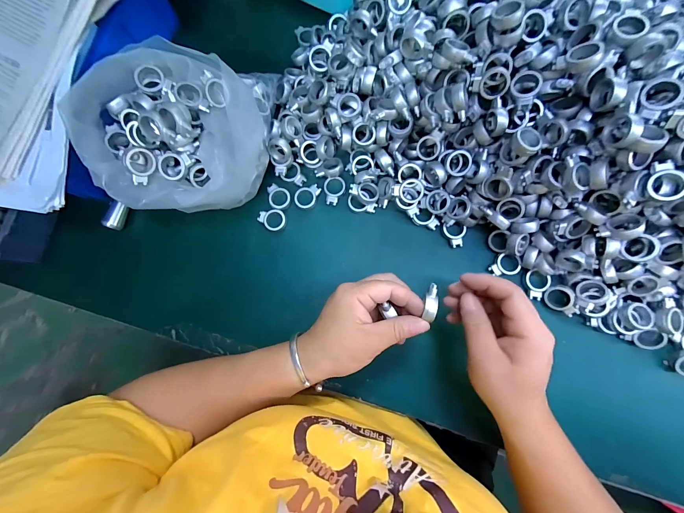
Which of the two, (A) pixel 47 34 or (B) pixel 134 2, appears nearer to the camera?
(A) pixel 47 34

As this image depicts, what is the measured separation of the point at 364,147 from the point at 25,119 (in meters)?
0.331

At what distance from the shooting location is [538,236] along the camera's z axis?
308 millimetres

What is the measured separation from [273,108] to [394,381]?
0.349m

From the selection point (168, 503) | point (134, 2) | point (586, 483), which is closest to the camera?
point (168, 503)

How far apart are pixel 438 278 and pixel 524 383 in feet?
0.466

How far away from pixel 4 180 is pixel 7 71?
10.1cm

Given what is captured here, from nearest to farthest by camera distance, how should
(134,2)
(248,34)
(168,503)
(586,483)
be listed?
(168,503)
(586,483)
(134,2)
(248,34)

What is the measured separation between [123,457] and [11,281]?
0.291 meters

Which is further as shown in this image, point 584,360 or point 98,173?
point 584,360

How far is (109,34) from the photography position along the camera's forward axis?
312mm

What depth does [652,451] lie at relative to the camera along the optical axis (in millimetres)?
298

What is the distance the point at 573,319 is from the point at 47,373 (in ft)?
5.591

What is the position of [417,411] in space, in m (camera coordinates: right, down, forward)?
(0.082, 0.167, 0.317)

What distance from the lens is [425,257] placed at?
34.2cm

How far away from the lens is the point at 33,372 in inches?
45.96

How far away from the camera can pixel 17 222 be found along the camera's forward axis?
0.326 meters

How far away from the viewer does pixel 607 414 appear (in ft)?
1.016

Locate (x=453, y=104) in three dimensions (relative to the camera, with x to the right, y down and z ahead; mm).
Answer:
(108, -147, 284)

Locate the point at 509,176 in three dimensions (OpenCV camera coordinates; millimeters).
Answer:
(163, -77, 285)

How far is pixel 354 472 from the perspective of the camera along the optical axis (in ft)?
0.672

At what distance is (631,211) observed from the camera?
0.274 meters

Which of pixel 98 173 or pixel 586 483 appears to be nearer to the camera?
pixel 586 483
